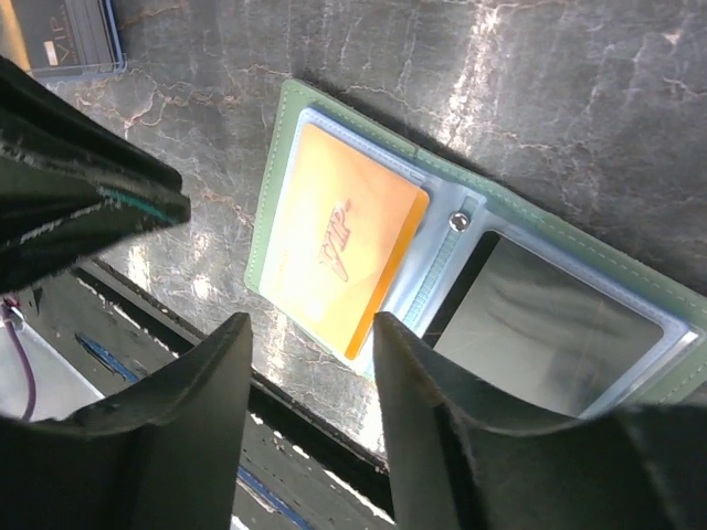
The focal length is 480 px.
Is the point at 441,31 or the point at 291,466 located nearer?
the point at 441,31

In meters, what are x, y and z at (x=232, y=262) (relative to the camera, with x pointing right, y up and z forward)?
(-0.062, 0.001, 0.240)

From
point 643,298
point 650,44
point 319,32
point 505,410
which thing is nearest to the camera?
point 505,410

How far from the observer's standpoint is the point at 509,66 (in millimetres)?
137

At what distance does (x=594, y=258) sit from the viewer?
0.144m

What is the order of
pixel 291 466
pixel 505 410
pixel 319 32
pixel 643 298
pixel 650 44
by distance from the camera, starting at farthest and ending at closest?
pixel 291 466, pixel 319 32, pixel 643 298, pixel 650 44, pixel 505 410

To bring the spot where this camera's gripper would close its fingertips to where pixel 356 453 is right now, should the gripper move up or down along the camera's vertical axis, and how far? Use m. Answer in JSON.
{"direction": "down", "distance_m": 0.080}

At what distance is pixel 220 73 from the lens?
0.199 metres

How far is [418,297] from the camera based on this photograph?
17.5 centimetres

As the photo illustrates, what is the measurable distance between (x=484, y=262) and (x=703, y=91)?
70mm

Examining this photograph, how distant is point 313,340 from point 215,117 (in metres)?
0.112

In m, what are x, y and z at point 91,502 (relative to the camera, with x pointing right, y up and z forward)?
(-0.029, -0.026, 0.049)

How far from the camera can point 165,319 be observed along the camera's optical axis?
0.307m

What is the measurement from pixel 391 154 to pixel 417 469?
102 millimetres

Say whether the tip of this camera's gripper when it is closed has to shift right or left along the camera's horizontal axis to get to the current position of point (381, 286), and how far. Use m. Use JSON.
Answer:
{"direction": "right", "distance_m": 0.023}

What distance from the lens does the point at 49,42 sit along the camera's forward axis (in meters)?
0.222

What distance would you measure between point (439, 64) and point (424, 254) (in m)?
0.061

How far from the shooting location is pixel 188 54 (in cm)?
20.5

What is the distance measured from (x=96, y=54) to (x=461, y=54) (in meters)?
0.175

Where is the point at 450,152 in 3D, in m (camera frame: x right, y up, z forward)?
(0.031, 0.036, 0.157)

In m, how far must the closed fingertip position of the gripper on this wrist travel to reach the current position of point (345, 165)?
0.057

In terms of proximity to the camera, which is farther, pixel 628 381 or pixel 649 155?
pixel 628 381

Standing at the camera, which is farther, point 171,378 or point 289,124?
point 289,124

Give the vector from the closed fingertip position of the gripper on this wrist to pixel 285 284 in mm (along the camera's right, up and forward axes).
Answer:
(-18, 9, 67)

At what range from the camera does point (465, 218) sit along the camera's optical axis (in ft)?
0.514

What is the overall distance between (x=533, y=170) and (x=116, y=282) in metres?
0.287

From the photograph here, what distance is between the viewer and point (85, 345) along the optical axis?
1.260 ft
